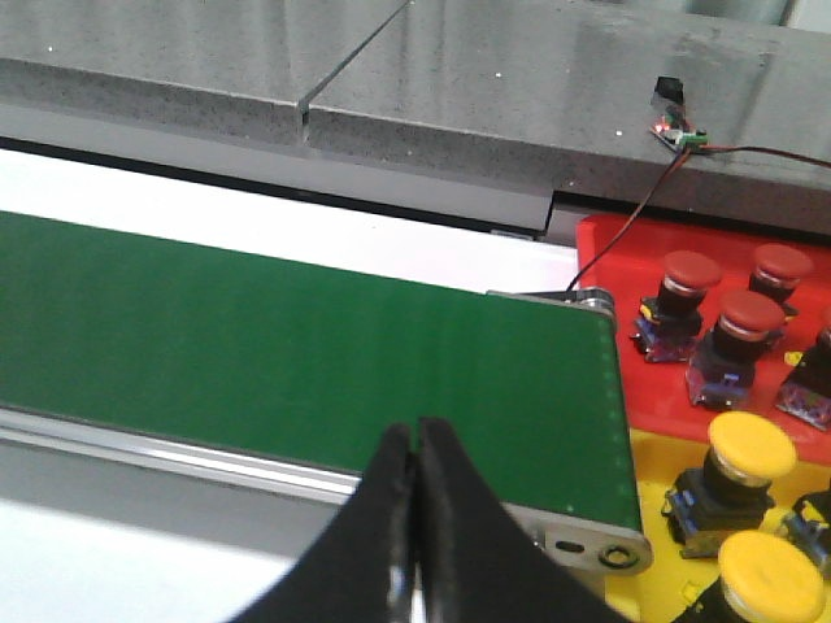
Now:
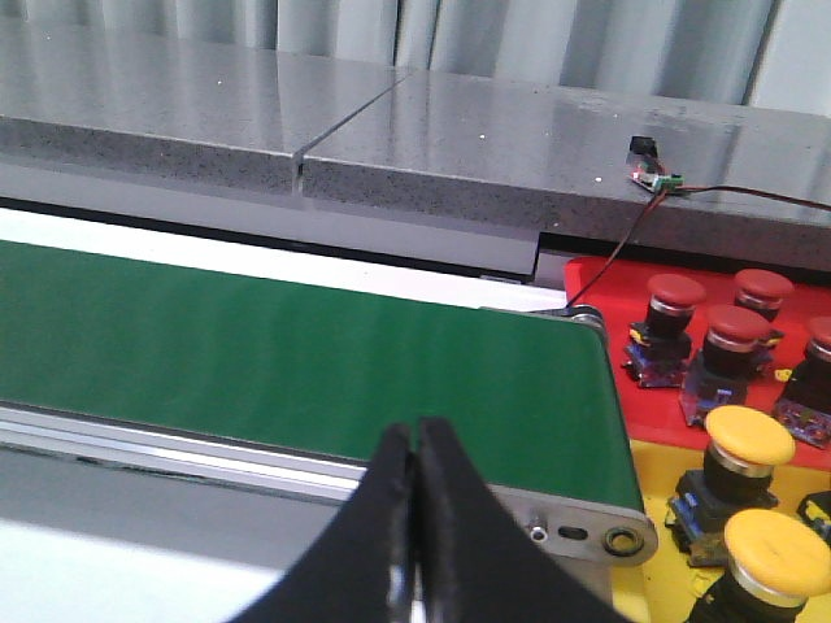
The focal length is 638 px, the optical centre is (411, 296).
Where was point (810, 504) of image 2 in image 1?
[807, 504]
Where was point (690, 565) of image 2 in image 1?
[683, 556]
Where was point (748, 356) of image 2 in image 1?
[758, 342]
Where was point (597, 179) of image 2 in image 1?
[618, 133]
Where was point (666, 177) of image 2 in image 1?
[691, 134]
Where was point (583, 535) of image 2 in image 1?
[580, 549]
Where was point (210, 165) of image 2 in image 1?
[212, 112]
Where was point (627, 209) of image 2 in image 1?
[648, 170]
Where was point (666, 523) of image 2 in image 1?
[663, 512]
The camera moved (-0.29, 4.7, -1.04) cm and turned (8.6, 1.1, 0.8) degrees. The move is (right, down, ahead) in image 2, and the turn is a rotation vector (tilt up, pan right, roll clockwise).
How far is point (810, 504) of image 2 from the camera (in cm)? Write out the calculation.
Same point in image 1: (807, 504)
Lens distortion: small
Corrected for the turn = (807, 504) rotated by (-8.6, -1.1, -0.8) degrees = (818, 607)
Disparity in y = 607 − 504 = 103 px
Pixels from centre = 607 − 296 = 311 px
Depth = (focal length × move down − pixels from centre × move ahead) ÷ disparity = (638 × 4.7 − 311 × (-1.04)) ÷ 103 = (2998.6 − (-323.44)) ÷ 103 = 3322.04 ÷ 103 = 32.3 cm
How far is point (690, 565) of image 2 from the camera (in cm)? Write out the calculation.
Same point in image 1: (683, 556)
Lens distortion: small
Corrected for the turn = (683, 556) rotated by (-8.6, -1.1, -0.8) degrees = (693, 669)
Disparity in y = 669 − 565 = 104 px
Pixels from centre = 669 − 296 = 373 px
Depth = (focal length × move down − pixels from centre × move ahead) ÷ disparity = (638 × 4.7 − 373 × (-1.04)) ÷ 104 = (2998.6 − (-387.92)) ÷ 104 = 3386.52 ÷ 104 = 32.6 cm
